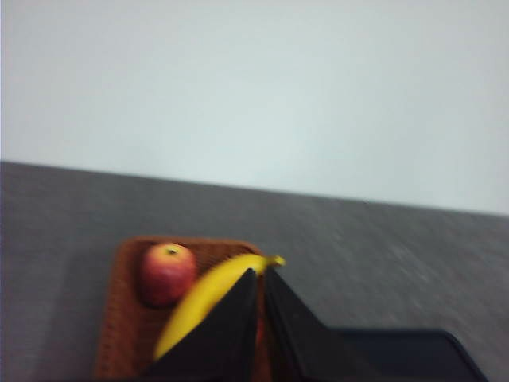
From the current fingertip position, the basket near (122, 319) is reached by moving 6in to the left, 7in down and 8in forward.
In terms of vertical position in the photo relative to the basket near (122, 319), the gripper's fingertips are further up.
